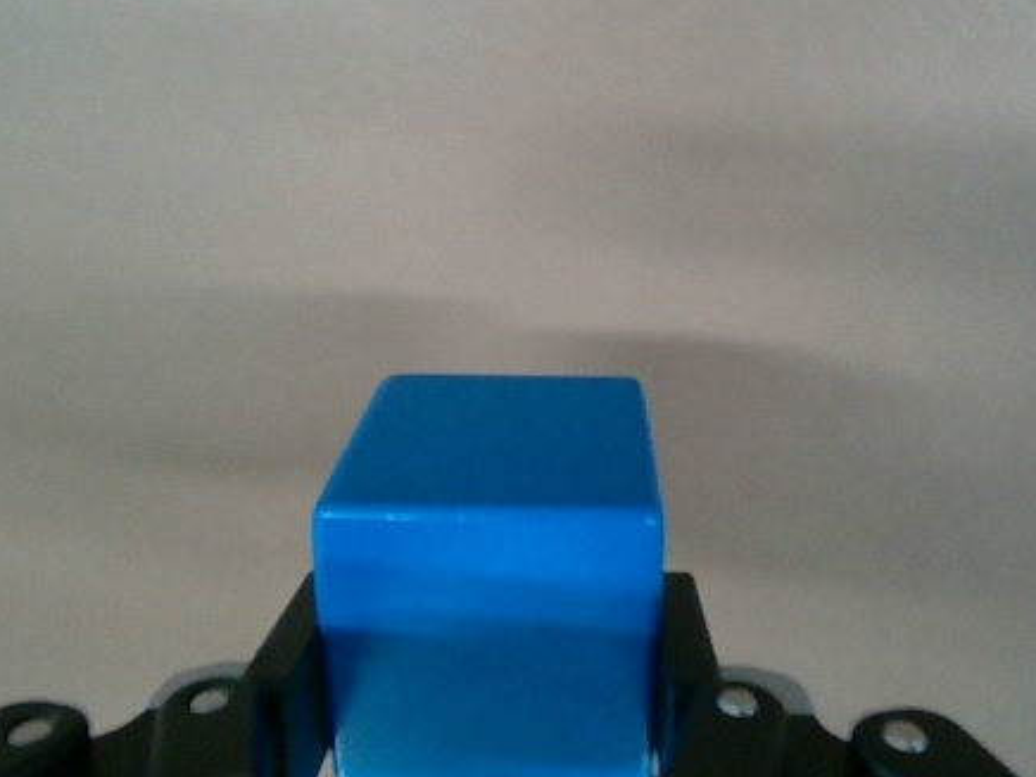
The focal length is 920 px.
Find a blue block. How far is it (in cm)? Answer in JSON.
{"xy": [490, 533], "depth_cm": 12.7}
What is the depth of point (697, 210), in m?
0.225
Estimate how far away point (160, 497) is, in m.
0.256
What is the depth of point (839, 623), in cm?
25.6
